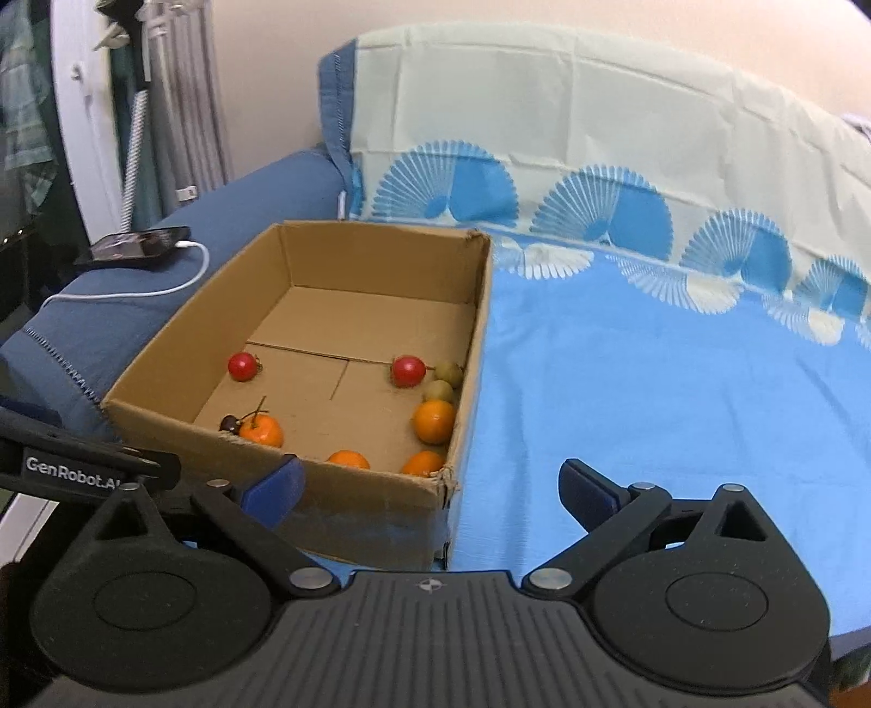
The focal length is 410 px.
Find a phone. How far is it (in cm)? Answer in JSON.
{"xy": [131, 249], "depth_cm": 36.0}
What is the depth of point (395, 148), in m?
0.678
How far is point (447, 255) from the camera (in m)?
0.487
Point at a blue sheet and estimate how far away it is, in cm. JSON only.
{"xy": [606, 374], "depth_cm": 46.6}
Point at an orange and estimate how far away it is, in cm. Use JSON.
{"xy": [434, 416], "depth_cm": 33.7}
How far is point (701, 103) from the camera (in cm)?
50.1
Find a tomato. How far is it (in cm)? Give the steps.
Pixel: (406, 370)
Edge pixels: (391, 371), (425, 371)
Size in the image = 425 − 391 = 34 px
Actual size ≈ 3.5 cm
Distance from the camera = focal length × actual size / size in the image = 410 × 3.5 / 34 = 42.2 cm
